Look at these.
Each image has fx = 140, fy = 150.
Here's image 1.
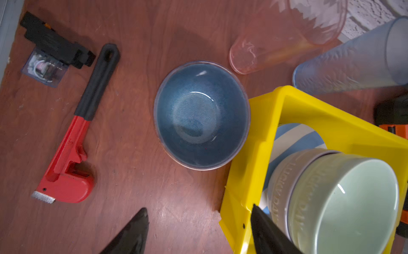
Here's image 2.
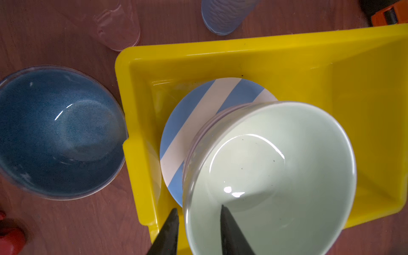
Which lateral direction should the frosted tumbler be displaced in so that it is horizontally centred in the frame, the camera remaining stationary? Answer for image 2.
Right
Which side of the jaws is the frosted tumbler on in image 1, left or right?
Right
